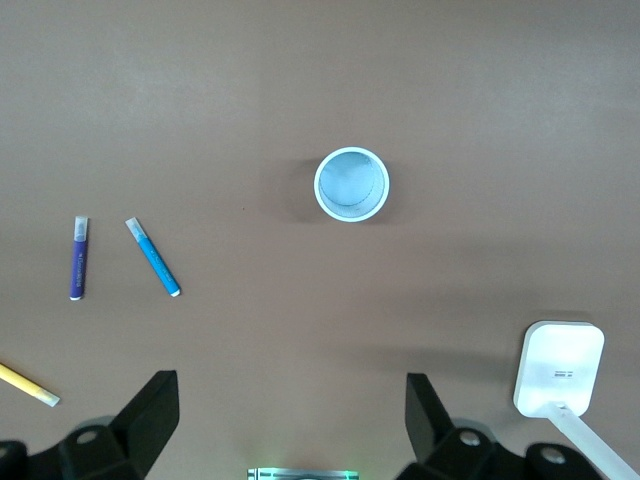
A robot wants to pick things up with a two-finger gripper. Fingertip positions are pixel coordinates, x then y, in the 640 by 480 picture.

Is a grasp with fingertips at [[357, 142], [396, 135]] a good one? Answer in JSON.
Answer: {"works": false, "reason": "finger_hits_object"}

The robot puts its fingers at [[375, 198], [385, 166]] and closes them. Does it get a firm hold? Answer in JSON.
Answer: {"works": false, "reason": "finger_hits_object"}

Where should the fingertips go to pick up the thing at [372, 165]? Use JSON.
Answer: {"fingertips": [[360, 188], [399, 185]]}

